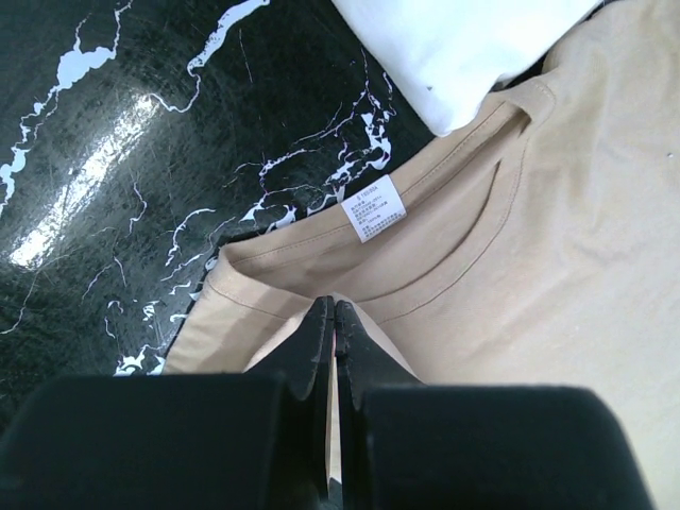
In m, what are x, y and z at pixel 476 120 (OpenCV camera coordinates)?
(0.073, -0.075, 0.224)

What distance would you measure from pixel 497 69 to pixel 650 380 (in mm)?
312

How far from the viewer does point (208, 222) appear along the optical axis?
8.70 inches

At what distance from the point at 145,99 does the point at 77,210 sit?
2.56 inches

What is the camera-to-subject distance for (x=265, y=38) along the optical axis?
0.650 feet

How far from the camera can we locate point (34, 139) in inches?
7.47

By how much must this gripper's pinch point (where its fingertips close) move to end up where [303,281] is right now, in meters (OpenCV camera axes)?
(-0.021, -0.006, 0.095)

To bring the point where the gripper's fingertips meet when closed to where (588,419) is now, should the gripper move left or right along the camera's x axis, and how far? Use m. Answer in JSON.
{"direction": "right", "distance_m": 0.022}

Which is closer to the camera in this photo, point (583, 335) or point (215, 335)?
point (215, 335)

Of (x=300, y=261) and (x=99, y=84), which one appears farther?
(x=300, y=261)

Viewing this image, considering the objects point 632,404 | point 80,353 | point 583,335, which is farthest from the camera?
point 632,404

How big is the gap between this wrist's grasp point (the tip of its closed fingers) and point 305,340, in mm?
46

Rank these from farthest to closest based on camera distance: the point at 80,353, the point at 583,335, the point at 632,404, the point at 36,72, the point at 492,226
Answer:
the point at 632,404 → the point at 583,335 → the point at 492,226 → the point at 80,353 → the point at 36,72

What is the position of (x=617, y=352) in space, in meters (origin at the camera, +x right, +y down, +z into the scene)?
(0.222, 0.075, 0.329)

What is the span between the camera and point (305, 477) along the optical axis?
0.205 ft

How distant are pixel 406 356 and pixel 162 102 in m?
0.21

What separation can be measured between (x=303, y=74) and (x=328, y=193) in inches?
2.46

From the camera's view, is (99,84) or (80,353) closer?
(99,84)

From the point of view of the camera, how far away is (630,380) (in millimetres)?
344

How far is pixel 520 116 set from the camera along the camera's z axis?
0.726 feet

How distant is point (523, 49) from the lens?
0.20 m

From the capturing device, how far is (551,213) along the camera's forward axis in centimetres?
26.9

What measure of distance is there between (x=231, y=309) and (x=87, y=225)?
84 millimetres

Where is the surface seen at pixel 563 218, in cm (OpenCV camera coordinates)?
(14.7, -2.7, 27.2)

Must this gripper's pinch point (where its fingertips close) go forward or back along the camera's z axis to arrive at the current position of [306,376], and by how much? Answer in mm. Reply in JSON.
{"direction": "back", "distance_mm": 68}

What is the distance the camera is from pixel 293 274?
241mm

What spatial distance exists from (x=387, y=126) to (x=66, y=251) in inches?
7.07
